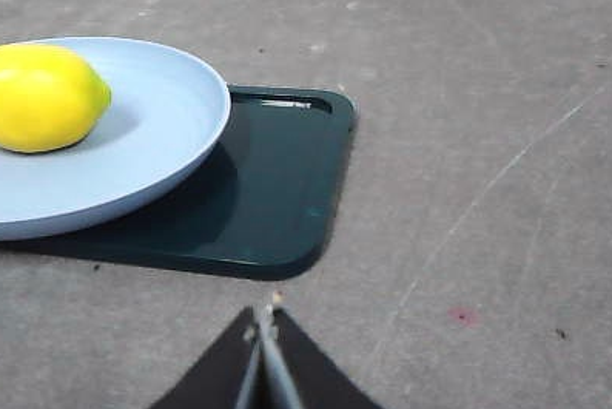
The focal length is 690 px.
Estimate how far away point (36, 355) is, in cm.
27.1
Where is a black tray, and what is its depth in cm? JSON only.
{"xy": [252, 215], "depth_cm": 33.1}
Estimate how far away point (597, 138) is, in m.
0.38
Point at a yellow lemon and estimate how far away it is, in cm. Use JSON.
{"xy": [25, 96], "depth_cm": 34.1}
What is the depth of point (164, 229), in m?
0.32
